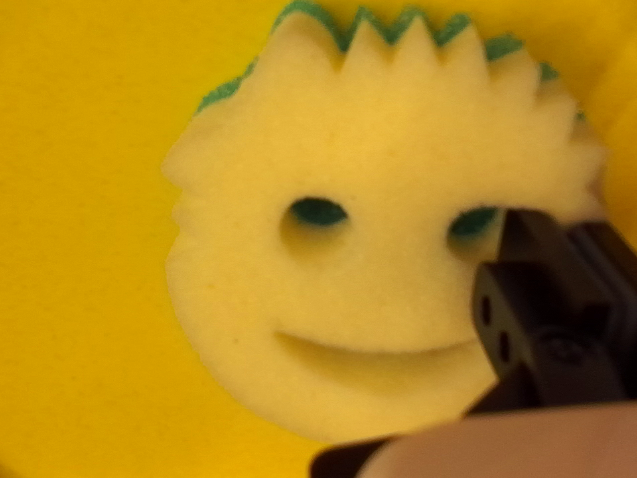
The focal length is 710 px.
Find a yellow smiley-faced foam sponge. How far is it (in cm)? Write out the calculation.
Location: (356, 156)
Endpoints: (242, 404), (479, 37)
Apparent size = √((479 − 242)² + (404 − 37)²) = 437 px
Physical size ≈ 9.5 cm
Depth = focal length × physical size ÷ apparent size = 710 × 9.5 ÷ 437 = 15.4 cm
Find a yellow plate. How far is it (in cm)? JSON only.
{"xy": [16, 45], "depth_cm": 16.9}
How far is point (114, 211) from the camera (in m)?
0.192
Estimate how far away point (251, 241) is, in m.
0.153
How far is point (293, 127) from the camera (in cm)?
14.3
